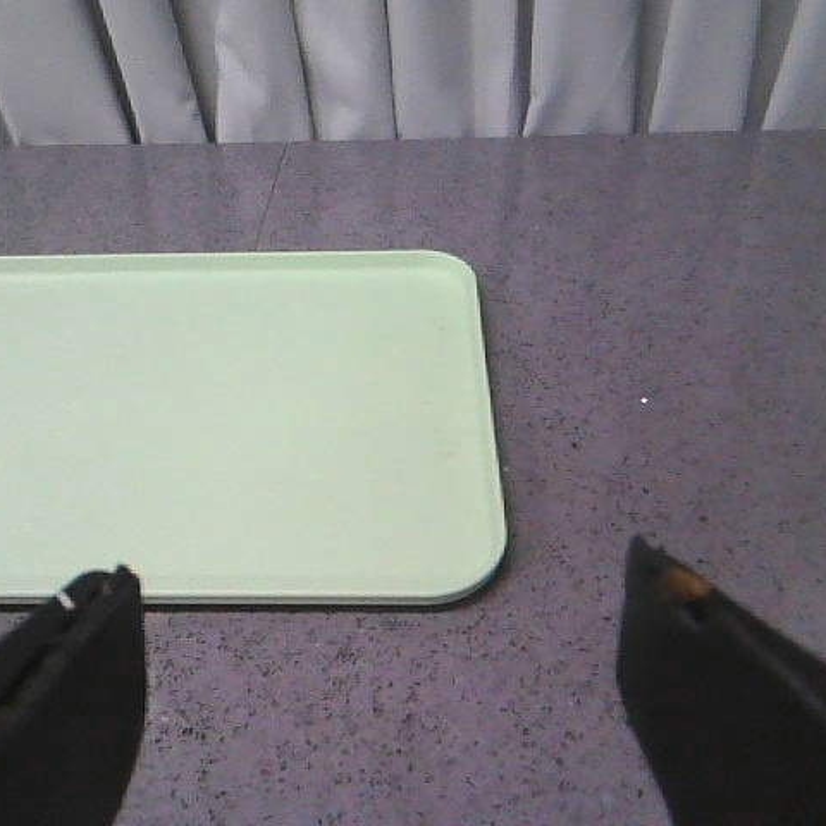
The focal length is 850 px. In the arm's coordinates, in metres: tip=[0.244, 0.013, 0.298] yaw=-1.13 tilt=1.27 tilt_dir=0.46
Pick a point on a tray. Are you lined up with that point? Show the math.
Tray: at (150, 420)
Where the gripper would land if lowered straight down: below the picture
Offset right in the picture ≈ -0.125 m
Offset up in the picture ≈ 0.261 m
Picture right, in the arm's axes = (cos(yaw), sin(yaw)) = (cos(-1.13), sin(-1.13)) = (0.427, -0.904)
Picture up, in the arm's axes = (-sin(yaw), cos(yaw)) = (0.904, 0.427)
Move = offset right × picture right + offset up × picture up = -0.125 × (0.427, -0.904) + 0.261 × (0.904, 0.427) = (0.183, 0.224) m
Target = tip + move = (0.244, 0.013) + (0.183, 0.224) = (0.427, 0.237) m
Distance to move = √(0.183² + 0.224²) = 0.289 m
Lined up (within 0.02 m)? 0.289 ≥ 0.02, so no
